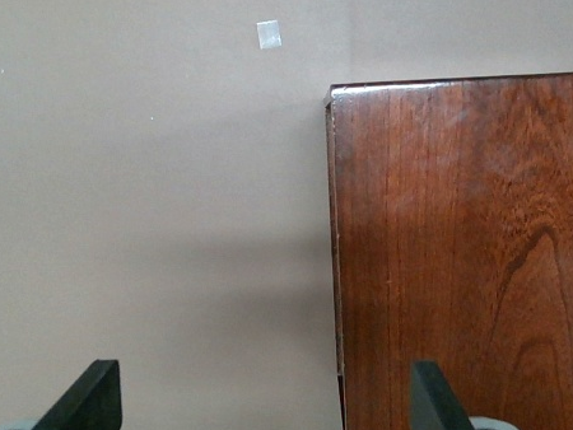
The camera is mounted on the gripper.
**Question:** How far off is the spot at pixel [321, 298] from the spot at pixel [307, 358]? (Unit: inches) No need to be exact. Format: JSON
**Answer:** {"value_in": 3}

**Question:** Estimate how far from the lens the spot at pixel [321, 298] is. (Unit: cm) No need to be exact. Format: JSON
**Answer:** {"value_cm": 60}

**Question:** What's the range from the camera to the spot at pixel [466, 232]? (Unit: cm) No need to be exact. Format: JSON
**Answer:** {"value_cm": 37}

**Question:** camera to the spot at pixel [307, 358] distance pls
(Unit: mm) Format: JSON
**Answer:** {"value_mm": 617}

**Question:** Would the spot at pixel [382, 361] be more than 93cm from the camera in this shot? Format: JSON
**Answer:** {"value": false}

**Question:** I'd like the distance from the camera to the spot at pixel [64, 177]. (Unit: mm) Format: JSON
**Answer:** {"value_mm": 588}

